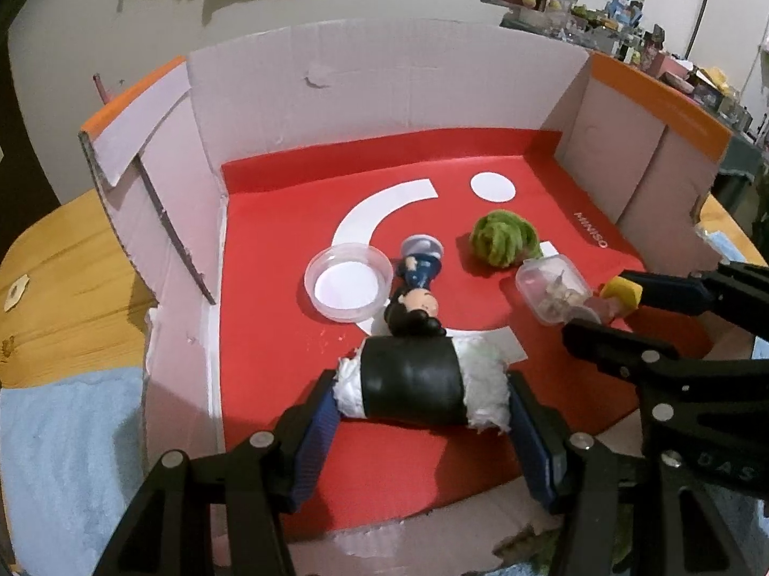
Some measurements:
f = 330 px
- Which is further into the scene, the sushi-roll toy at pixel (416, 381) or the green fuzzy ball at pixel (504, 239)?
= green fuzzy ball
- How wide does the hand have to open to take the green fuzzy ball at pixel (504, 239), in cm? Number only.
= 3.6
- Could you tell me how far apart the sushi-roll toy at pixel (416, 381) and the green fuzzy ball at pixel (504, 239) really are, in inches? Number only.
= 3.5
